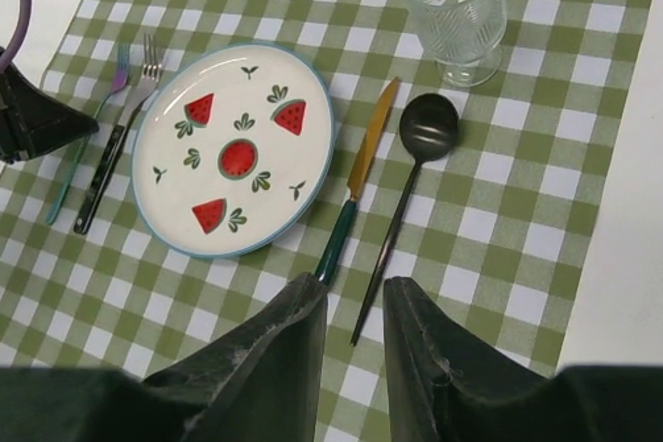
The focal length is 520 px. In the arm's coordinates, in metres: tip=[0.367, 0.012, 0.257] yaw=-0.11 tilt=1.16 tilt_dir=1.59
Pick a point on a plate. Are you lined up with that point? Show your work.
Plate: pixel (235, 140)
Going straight down, the gripper lands at: (457, 333)
Offset right in the image ≈ -0.193 m
Offset up in the image ≈ 0.176 m
Image right, in the arm's axes = (cos(yaw), sin(yaw)) = (cos(-0.11), sin(-0.11)) = (0.994, -0.110)
Image up, in the arm's axes = (-sin(yaw), cos(yaw)) = (0.110, 0.994)
Move = offset right · image right + offset up · image up = -0.193 · (0.994, -0.110) + 0.176 · (0.110, 0.994) = (-0.172, 0.196) m
Goal = tip + move = (0.367, 0.012) + (-0.172, 0.196) = (0.195, 0.208) m
Distance to move = √((-0.172)² + 0.196²) = 0.261 m
Lined up (within 0.02 m)? 0.261 ≥ 0.02, so no
